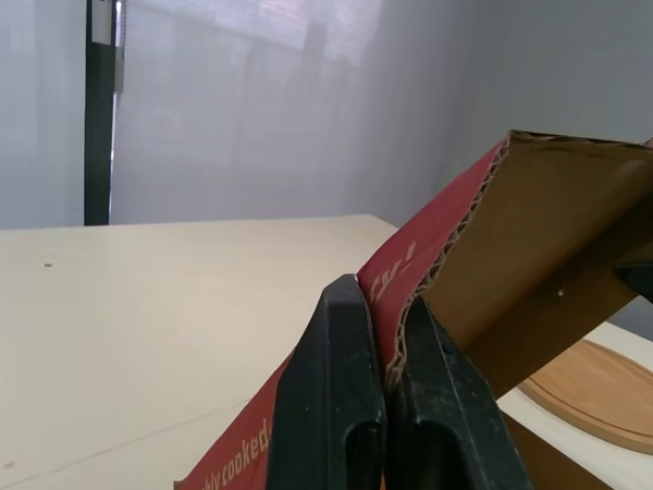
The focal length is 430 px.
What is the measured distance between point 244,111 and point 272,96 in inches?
2.78

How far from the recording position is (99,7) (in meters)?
0.670

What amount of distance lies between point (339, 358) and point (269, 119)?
916 mm

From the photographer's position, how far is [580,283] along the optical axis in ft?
0.718

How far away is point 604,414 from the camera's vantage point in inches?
16.85

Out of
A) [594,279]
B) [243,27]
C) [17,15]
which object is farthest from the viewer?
[243,27]

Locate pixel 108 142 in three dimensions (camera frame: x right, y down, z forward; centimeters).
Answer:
(-38.5, -18.1, 75.7)

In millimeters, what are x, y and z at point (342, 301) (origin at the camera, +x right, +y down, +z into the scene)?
(3, 10, 75)

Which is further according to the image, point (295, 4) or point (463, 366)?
point (295, 4)

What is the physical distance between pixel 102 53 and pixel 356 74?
533 millimetres

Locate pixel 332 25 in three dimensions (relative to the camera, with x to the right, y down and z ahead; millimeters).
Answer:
(13, -470, 924)

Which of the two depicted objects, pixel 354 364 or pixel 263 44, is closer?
pixel 354 364

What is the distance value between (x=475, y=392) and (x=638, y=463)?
44.4 centimetres

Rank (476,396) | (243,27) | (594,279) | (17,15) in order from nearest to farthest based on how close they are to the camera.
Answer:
(476,396)
(594,279)
(17,15)
(243,27)

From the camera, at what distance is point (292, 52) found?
900 millimetres

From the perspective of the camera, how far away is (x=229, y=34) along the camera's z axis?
0.821 m

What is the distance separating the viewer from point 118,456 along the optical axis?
26.3 cm

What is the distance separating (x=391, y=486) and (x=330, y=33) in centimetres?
99.3

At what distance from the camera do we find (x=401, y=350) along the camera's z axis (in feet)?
0.216

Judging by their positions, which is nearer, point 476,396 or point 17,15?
point 476,396

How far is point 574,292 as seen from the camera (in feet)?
0.728

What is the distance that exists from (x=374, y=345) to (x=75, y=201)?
0.836m

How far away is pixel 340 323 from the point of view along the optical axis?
0.070m
